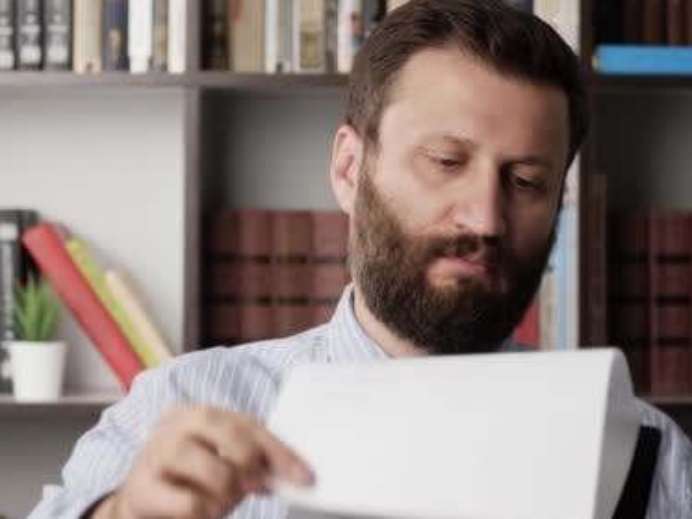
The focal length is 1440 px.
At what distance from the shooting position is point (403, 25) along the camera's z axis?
126 centimetres

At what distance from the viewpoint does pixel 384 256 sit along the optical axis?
3.83 feet

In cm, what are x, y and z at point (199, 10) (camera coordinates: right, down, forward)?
(-23, -40, 230)

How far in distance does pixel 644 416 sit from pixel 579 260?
1.06 metres

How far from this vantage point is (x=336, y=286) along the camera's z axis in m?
2.38

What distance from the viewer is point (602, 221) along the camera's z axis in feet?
7.69

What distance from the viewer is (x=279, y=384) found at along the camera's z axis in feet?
4.13

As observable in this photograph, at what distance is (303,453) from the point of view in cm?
70

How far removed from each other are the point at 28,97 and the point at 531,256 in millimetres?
1624

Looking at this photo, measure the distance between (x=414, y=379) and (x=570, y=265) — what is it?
5.31 feet

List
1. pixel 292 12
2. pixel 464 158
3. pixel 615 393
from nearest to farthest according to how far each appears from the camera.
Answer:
pixel 615 393, pixel 464 158, pixel 292 12

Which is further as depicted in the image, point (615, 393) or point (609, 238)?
point (609, 238)

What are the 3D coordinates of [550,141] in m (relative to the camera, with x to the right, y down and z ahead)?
(0.16, -0.09, 1.15)

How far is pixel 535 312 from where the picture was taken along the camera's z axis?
232cm

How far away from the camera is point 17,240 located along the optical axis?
2436 millimetres

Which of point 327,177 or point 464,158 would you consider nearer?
point 464,158

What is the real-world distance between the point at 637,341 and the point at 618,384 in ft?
5.52

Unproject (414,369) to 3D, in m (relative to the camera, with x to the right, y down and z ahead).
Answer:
(0.04, 0.06, 0.75)

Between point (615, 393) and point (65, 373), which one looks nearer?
point (615, 393)

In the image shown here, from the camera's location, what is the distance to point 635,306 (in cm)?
238

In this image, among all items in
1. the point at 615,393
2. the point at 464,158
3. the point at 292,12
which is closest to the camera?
the point at 615,393

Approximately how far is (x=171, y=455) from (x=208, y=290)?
1.65 m

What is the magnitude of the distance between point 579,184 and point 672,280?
0.79ft
